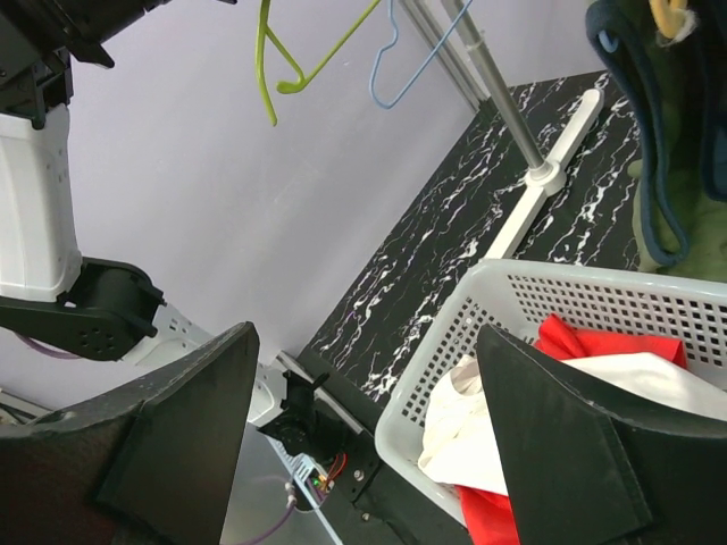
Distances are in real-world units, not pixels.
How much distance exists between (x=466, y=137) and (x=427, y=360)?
608 mm

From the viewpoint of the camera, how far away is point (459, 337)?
21.10 inches

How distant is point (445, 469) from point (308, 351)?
502 millimetres

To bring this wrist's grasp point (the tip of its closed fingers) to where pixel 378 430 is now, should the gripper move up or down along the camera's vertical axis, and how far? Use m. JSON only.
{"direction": "down", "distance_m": 0.150}

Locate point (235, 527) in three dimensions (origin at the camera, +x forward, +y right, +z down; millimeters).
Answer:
(707, -212, 401)

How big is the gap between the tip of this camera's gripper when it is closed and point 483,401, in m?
0.323

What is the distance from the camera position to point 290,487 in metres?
0.677

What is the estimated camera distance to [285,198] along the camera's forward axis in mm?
871

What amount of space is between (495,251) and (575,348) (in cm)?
23.8

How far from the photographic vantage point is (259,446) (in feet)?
2.591

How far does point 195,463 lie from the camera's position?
99mm

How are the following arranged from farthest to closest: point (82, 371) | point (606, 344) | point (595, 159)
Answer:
point (82, 371) > point (595, 159) > point (606, 344)

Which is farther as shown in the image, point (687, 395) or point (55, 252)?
point (55, 252)

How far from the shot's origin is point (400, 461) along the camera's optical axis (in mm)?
453

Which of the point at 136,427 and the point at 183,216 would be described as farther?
the point at 183,216

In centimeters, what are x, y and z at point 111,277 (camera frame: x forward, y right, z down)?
(45.9, -26.6, 0.0)

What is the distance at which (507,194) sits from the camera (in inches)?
29.83

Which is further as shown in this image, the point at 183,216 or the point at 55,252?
the point at 183,216

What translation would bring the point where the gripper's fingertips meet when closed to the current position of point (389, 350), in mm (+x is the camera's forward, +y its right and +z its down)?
(574, 36, 99)

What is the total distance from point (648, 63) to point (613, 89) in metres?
0.515

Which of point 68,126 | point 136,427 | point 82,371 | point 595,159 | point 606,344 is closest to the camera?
point 136,427

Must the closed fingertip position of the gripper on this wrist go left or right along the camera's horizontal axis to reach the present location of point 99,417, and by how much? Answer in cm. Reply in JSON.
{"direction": "left", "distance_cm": 4.2}

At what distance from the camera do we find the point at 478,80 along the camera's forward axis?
0.999 metres

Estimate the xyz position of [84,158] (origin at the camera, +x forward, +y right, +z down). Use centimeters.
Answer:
(68.9, -44.3, -18.6)

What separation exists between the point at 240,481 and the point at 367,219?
1.862 ft

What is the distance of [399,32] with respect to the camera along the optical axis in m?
0.914

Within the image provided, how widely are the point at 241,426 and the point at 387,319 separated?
0.643m
